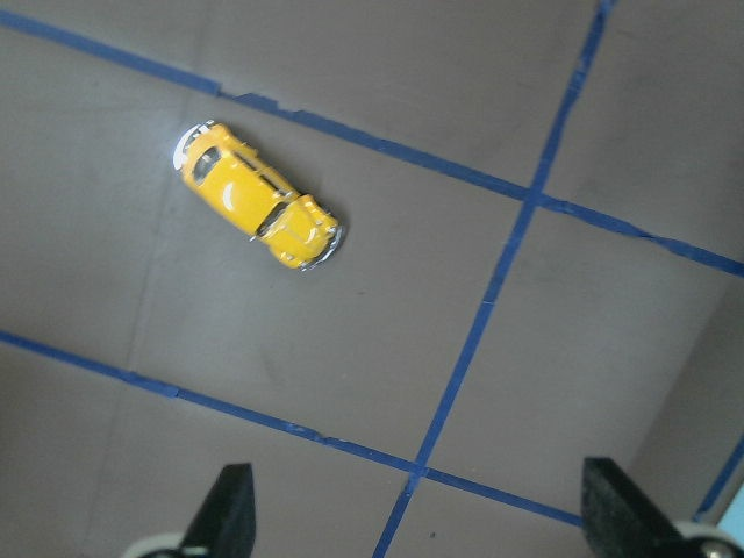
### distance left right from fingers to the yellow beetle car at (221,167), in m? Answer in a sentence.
With respect to the gripper tips, the lateral displacement of the yellow beetle car at (221,167) is 0.112 metres left.

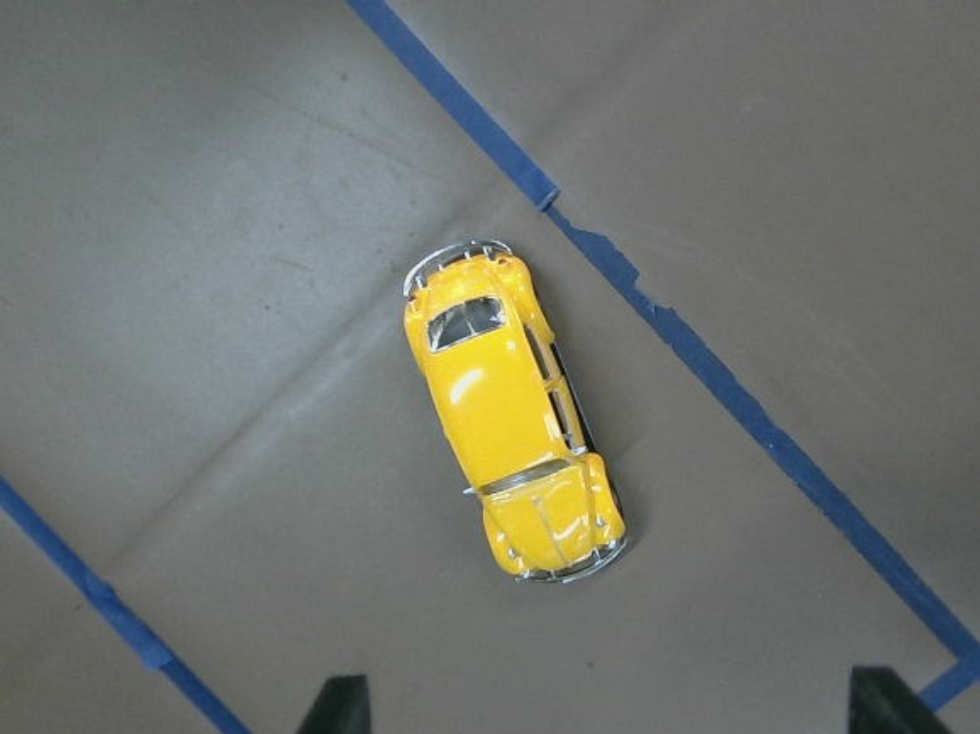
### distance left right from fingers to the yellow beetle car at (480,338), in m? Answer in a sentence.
With respect to the gripper tips, the lateral displacement of the yellow beetle car at (480,338) is 0.033 metres left.

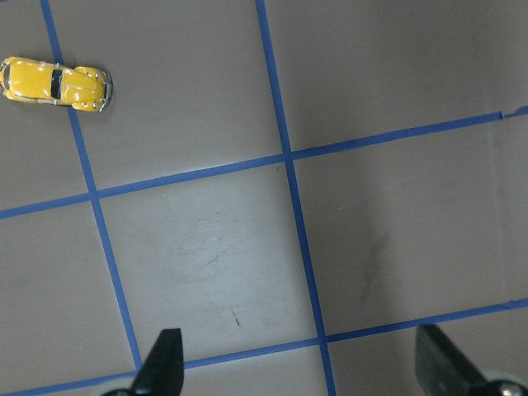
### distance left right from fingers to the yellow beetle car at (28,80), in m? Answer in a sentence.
With respect to the gripper tips, the lateral displacement of the yellow beetle car at (28,80) is 0.273 metres left.

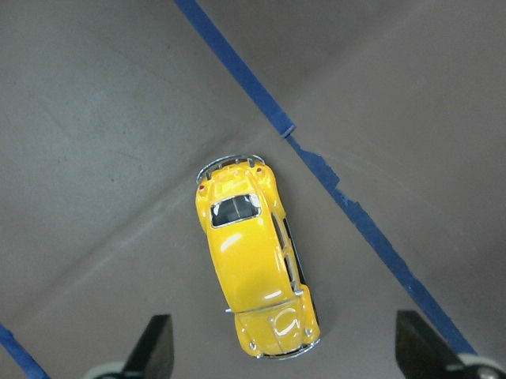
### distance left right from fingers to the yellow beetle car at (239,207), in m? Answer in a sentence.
With respect to the gripper tips, the lateral displacement of the yellow beetle car at (239,207) is 0.020 metres left.

